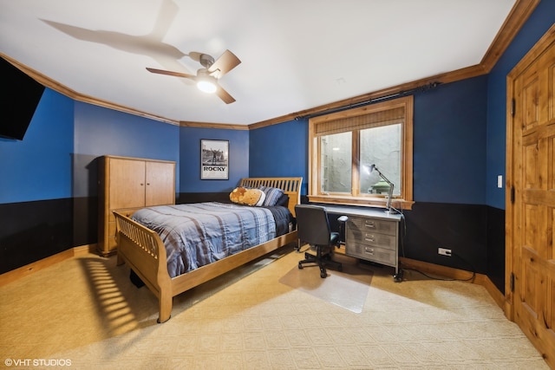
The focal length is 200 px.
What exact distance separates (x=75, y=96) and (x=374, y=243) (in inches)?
202

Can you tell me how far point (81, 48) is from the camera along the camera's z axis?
2.12 metres

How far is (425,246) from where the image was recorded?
271 centimetres

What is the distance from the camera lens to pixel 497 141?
6.79 ft

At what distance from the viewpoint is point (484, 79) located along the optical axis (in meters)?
2.34

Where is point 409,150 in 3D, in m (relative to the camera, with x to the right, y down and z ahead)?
(1.88, -0.49, 2.80)

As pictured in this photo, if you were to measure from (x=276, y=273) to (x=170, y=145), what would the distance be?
3.70 metres

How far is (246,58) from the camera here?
2.23m

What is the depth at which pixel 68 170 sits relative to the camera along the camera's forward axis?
3.21 meters

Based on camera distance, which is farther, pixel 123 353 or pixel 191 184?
pixel 191 184

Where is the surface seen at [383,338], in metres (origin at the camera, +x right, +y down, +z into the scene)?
(0.85, 1.22, 1.56)

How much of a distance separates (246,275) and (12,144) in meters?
3.40

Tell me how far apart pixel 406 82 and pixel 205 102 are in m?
3.20

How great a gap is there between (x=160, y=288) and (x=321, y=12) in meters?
2.72

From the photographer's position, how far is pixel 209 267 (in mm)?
2131

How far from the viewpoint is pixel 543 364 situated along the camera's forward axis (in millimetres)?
1321

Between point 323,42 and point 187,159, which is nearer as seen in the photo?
point 323,42

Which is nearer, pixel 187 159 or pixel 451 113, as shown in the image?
pixel 451 113

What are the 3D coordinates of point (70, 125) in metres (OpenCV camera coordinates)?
(-3.40, -0.98, 3.23)

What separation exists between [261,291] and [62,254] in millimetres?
3264

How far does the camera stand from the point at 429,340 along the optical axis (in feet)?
5.07

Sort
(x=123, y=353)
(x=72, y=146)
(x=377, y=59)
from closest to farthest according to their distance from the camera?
1. (x=123, y=353)
2. (x=377, y=59)
3. (x=72, y=146)

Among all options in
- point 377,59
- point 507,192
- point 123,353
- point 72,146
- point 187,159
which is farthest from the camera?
point 187,159
